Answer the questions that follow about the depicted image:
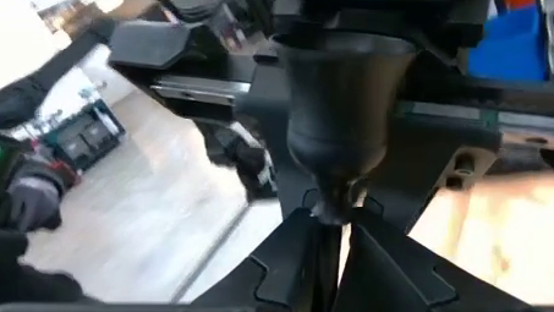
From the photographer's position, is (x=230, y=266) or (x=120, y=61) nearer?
(x=120, y=61)

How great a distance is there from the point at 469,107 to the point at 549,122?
20 mm

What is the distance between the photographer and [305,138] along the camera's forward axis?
0.314 feet

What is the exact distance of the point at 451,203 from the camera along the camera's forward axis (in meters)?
0.546

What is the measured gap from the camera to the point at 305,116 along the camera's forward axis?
95 millimetres

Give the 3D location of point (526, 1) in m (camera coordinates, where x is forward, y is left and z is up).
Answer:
(2.036, -1.315, 0.813)

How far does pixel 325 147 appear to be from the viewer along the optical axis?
0.306ft

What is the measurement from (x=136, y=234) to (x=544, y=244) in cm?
321.9

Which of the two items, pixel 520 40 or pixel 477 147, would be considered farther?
pixel 520 40

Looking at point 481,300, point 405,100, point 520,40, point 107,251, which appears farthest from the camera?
point 107,251

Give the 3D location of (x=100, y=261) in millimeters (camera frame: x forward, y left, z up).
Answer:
(3186, 1393, -832)

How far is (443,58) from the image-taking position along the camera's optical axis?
10.6 cm

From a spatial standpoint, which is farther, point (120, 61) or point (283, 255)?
point (120, 61)

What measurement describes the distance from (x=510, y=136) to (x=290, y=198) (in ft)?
0.201

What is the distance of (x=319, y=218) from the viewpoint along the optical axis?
0.100 meters

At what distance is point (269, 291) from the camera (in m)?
0.063

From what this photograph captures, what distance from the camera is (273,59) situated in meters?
0.118

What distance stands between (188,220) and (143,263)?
16.84 inches

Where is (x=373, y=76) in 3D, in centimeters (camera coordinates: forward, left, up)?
(8.9, -2.2, 1.8)

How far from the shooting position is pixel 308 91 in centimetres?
9.2

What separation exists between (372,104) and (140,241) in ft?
10.772

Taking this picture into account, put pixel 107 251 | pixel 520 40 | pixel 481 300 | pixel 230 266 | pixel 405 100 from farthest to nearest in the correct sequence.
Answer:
pixel 107 251 → pixel 230 266 → pixel 520 40 → pixel 405 100 → pixel 481 300

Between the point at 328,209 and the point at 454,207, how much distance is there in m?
0.497
